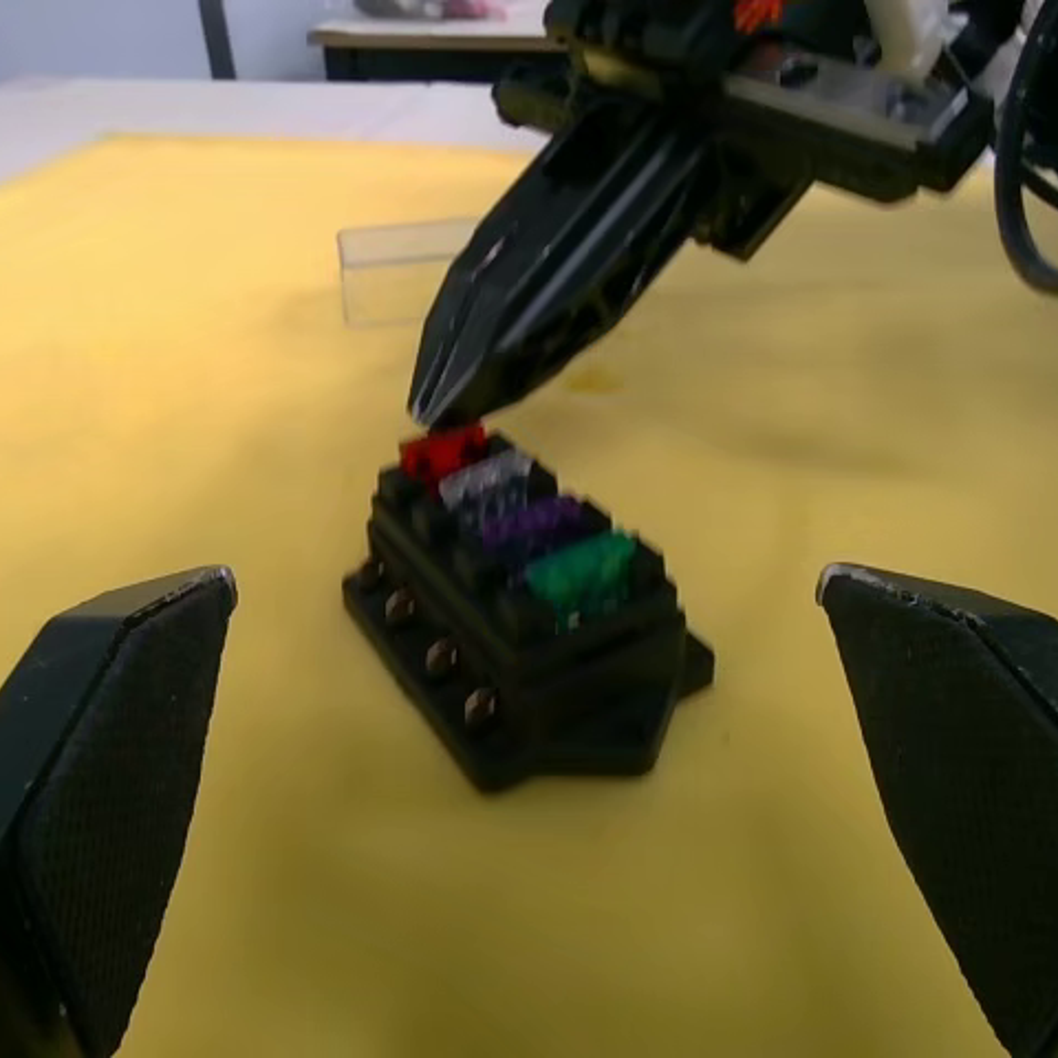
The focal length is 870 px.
Prompt: Quick check: the small black slotted fuse box wider than 0.9 inches?
Response: yes

Prompt: How wide do my fingers need to spread to hold the green fuse near (583,578) in inches?
Response: 0.7 inches

Prompt: How long is the small black slotted fuse box at its longest point in inches?
Response: 2.8 inches

Prompt: So which is further, the red fuse near (430,457) or the green fuse near (583,578)?
Response: the red fuse

